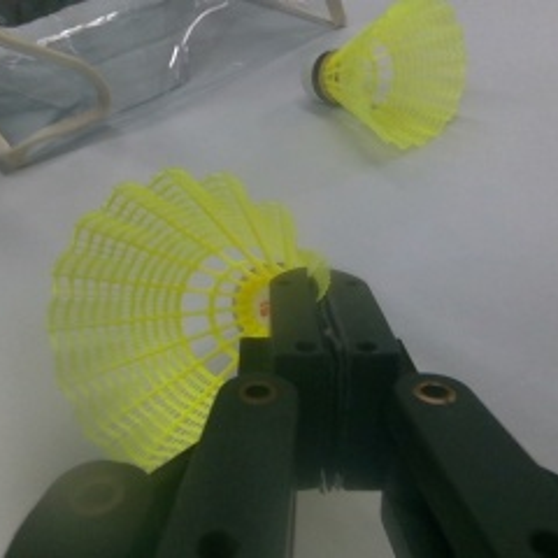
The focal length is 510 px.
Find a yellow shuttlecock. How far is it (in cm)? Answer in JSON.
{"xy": [175, 256], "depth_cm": 15.7}
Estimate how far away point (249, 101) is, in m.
0.296
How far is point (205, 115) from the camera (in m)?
0.293
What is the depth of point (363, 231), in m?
0.201
